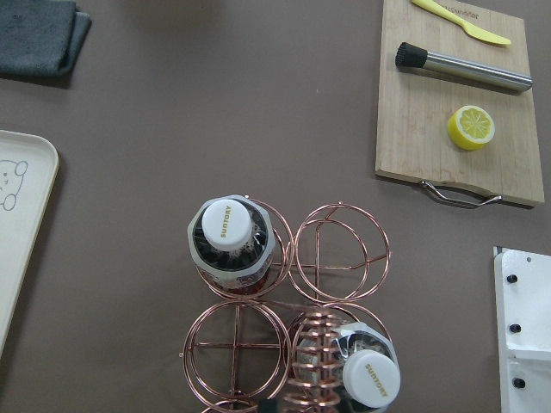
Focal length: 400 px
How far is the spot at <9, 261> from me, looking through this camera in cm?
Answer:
approximately 41.8 centimetres
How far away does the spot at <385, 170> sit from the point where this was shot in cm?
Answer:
approximately 51.6 centimetres
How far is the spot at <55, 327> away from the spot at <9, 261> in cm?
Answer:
approximately 8.6 centimetres
